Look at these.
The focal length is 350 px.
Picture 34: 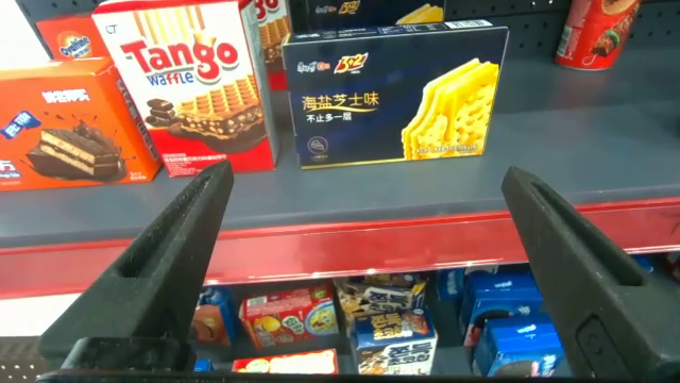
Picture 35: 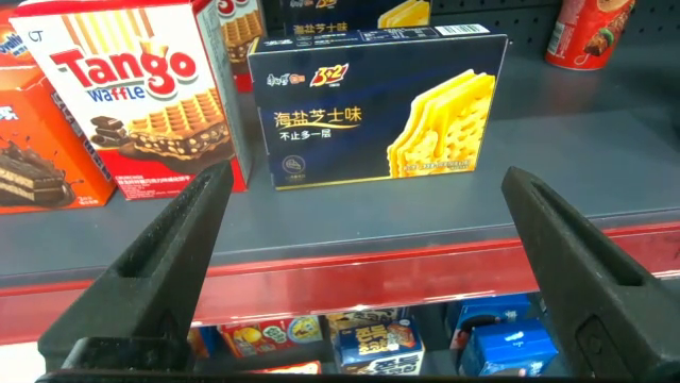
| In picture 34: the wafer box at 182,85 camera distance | 9 inches |
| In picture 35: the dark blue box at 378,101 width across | 4 inches |
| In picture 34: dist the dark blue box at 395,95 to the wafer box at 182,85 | 6 inches |
